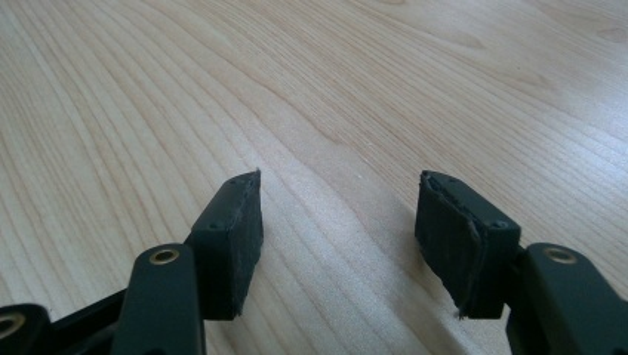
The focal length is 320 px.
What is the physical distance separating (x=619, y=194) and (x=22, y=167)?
224 millimetres

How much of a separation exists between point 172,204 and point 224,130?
0.04 meters

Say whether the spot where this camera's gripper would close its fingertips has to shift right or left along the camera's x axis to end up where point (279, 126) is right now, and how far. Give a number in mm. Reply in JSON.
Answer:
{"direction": "left", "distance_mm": 23}

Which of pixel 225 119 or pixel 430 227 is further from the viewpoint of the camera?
pixel 225 119

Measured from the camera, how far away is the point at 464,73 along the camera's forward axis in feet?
0.49

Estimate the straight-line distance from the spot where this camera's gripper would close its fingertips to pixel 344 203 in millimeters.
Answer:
4

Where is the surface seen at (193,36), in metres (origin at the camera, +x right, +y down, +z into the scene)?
(-0.061, -0.072, 0.164)

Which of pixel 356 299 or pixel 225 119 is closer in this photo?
pixel 356 299

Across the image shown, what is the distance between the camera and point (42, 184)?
0.393 ft

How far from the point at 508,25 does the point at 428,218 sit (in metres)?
0.14

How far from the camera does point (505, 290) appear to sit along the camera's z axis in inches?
2.59

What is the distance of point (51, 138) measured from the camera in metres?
0.13

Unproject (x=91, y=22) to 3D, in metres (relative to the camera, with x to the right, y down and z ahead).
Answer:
(-0.119, -0.082, 0.170)

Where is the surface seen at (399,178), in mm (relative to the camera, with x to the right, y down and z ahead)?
(32, 0, 120)

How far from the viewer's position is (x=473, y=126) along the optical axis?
0.13m

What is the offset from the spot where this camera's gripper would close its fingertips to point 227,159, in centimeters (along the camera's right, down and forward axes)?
(-4.2, -1.4, 1.3)

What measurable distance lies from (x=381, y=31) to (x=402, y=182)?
8.9cm

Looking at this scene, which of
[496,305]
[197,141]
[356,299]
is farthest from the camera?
[197,141]

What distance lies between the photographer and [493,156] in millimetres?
125

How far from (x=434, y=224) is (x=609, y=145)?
0.330ft

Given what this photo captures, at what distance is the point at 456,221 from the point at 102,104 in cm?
14.8

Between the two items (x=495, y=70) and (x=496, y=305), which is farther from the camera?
(x=495, y=70)

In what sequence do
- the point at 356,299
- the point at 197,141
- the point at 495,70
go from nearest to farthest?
the point at 356,299, the point at 197,141, the point at 495,70

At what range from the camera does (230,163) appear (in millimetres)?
124

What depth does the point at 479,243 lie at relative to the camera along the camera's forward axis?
0.213ft

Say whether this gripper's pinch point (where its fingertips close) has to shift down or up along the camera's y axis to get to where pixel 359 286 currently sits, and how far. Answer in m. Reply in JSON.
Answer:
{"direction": "down", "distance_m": 0.027}

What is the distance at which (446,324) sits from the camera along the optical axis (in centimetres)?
9.4
